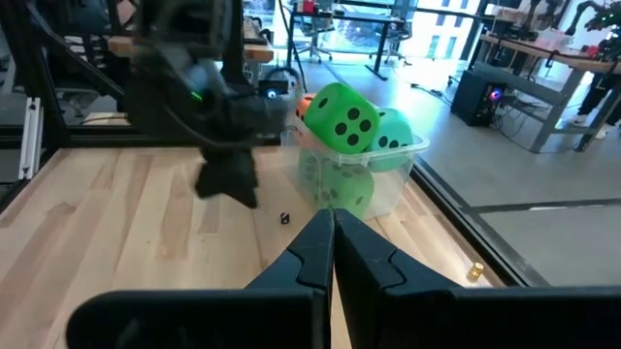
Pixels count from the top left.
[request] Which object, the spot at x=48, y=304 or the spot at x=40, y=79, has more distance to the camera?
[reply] the spot at x=40, y=79
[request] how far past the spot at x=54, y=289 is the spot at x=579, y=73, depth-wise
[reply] 2.23 metres
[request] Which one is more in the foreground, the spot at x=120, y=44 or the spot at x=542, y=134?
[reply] the spot at x=120, y=44
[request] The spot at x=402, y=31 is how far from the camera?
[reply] 4.84 metres
